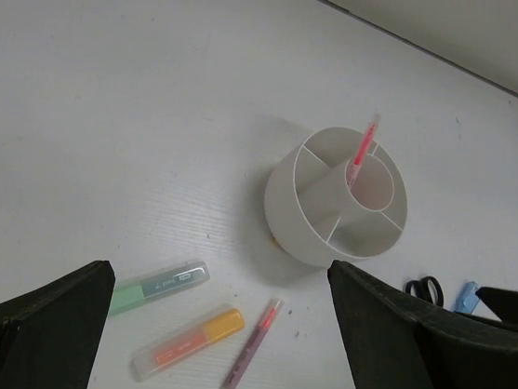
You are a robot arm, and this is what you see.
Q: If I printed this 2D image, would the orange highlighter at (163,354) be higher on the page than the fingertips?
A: no
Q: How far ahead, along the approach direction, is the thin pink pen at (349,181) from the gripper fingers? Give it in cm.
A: 19.0 cm
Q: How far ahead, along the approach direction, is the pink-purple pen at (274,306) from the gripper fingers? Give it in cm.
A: 11.2 cm
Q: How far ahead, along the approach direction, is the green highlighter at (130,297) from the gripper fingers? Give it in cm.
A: 8.8 cm
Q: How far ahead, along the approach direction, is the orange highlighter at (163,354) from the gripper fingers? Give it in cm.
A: 4.6 cm
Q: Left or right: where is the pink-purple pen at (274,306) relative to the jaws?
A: right
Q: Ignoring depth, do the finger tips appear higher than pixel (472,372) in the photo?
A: yes
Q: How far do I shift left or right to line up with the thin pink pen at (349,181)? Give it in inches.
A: right: 4.8 in
